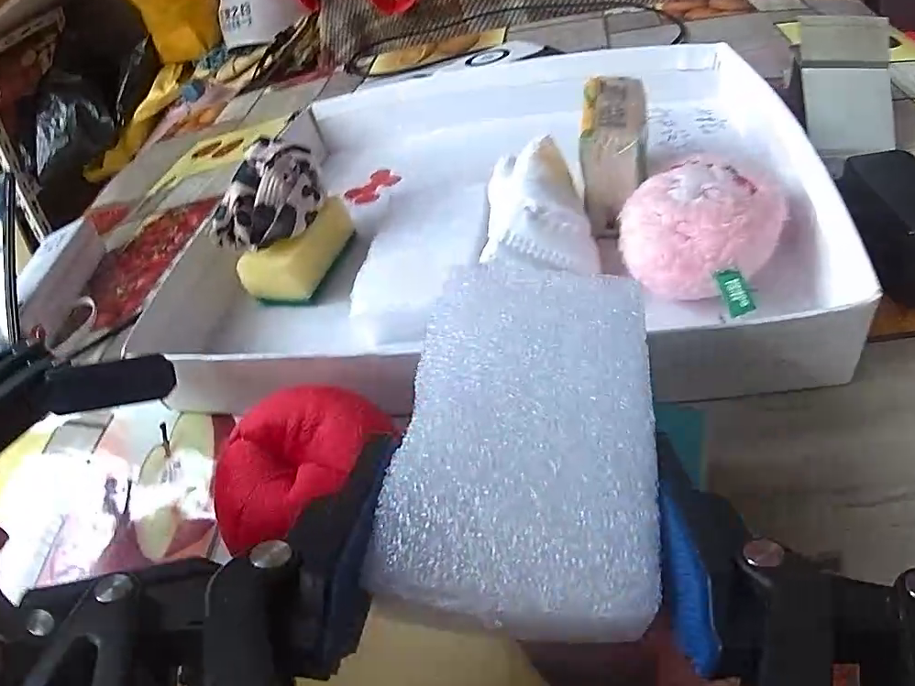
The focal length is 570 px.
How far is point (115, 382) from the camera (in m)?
0.166
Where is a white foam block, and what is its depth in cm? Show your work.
Location: (524, 458)
Opposite edges: (402, 442), (654, 465)
Apparent size = sqrt((654 - 402)^2 + (465 - 442)^2) = 253 px
Physical size ≈ 4.9 cm
Distance = focal length * physical size / apparent size = 570 * 4.9 / 253 = 11.0 cm
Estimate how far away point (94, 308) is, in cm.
31.3
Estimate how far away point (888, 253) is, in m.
0.191
